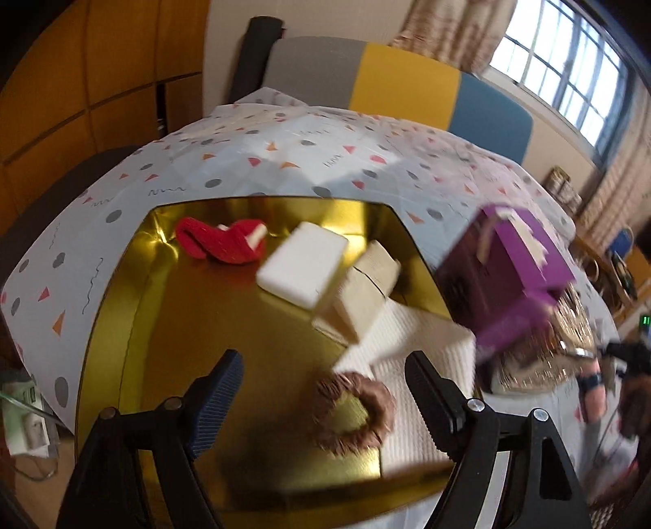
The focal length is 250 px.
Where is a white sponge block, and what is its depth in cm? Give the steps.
Position in the image: (299, 270)
Edge pixels: (277, 249), (331, 277)
Size in pixels = sqrt((331 - 277)^2 + (277 - 249)^2) = 61 px
Actual size: about 5.8 cm
Depth = focal length * actual size / size in pixels = 250 * 5.8 / 61 = 23.8 cm
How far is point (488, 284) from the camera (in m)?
0.164
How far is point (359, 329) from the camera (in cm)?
19.0
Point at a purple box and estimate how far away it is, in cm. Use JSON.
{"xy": [505, 296], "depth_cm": 14.4}
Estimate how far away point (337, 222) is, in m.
0.282
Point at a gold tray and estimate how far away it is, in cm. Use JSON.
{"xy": [170, 313], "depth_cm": 19.9}
